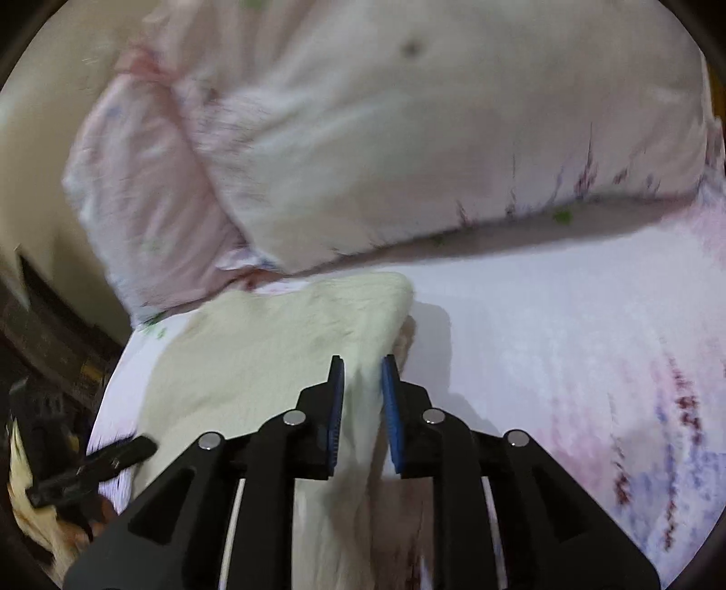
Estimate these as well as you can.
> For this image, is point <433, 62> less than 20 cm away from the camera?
Yes.
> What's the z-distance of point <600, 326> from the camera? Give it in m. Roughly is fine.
0.13 m.
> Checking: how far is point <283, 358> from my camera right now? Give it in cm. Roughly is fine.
17 cm.
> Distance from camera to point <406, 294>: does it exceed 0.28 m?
No.
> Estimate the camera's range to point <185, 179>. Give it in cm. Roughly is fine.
26 cm.
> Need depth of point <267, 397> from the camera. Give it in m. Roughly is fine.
0.15 m.
